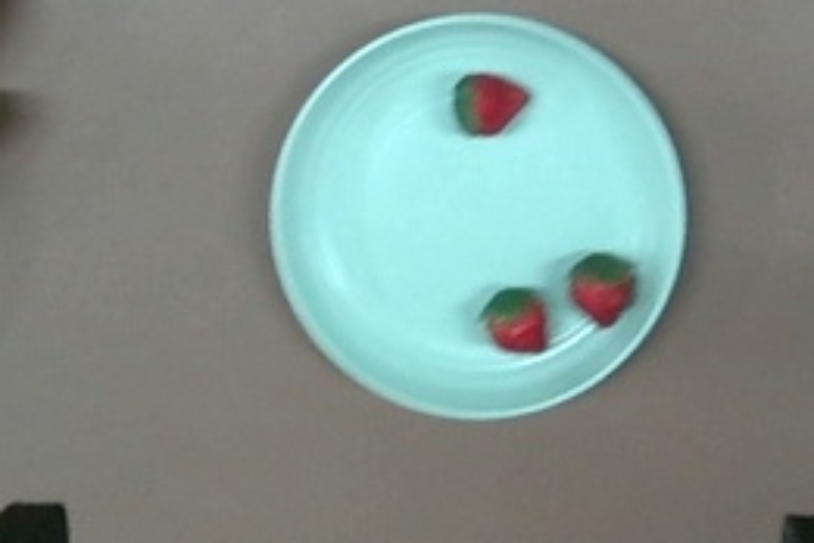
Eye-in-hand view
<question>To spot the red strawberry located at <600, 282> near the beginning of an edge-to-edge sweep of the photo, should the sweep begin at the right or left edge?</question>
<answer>Right.</answer>
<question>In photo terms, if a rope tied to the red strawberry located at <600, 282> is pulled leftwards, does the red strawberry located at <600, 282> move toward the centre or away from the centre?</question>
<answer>Toward the centre.</answer>
